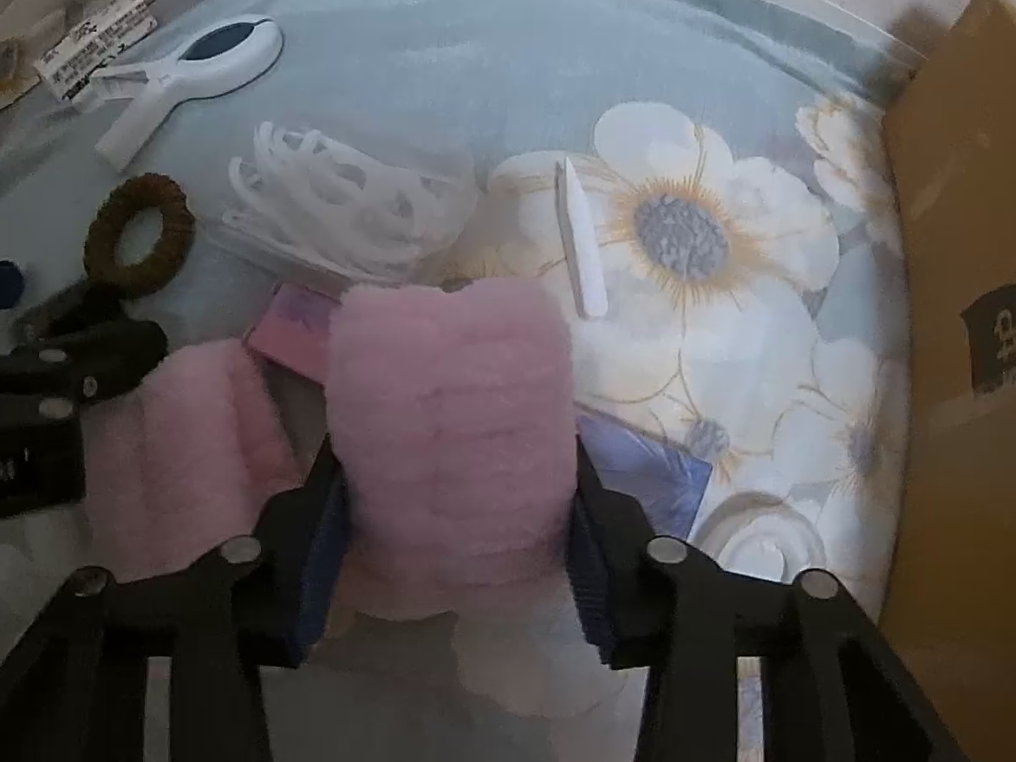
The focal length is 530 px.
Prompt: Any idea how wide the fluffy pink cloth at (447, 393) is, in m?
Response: I'd estimate 0.044 metres.

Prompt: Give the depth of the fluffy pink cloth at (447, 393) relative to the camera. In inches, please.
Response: Depth: 3.6 inches.

